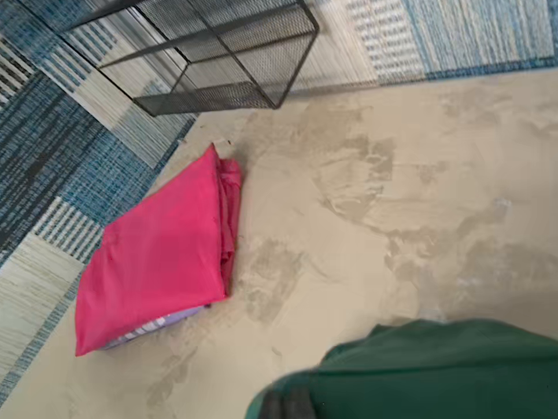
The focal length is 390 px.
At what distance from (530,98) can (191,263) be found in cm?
38.0

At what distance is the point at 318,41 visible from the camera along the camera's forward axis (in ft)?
1.70

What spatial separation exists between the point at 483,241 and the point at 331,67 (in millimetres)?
330

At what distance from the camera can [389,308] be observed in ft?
1.05

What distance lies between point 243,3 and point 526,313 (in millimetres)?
476

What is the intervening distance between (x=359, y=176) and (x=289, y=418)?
358 millimetres

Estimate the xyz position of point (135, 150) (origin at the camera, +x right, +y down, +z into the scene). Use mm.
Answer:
(-284, -110, 772)

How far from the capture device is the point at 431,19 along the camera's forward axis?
40.6cm

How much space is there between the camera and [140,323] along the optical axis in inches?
18.46

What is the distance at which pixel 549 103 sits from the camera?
13.08 inches

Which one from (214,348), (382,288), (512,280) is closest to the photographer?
(512,280)

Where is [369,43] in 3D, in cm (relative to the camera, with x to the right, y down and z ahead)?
(11.3, -19.4, 47.4)

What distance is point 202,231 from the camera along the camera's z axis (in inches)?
18.95

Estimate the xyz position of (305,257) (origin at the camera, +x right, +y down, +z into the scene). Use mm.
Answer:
(28, 46, 406)

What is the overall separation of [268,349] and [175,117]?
578 mm

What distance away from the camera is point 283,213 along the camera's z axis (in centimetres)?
46.3

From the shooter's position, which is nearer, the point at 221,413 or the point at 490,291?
the point at 490,291

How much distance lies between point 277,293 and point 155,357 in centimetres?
17.1

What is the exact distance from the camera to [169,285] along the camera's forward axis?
0.46 metres

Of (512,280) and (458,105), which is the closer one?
(512,280)

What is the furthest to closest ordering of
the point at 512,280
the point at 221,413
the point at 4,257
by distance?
the point at 4,257
the point at 221,413
the point at 512,280

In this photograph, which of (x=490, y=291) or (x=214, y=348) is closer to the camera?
(x=490, y=291)

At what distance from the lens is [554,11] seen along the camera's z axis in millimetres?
337
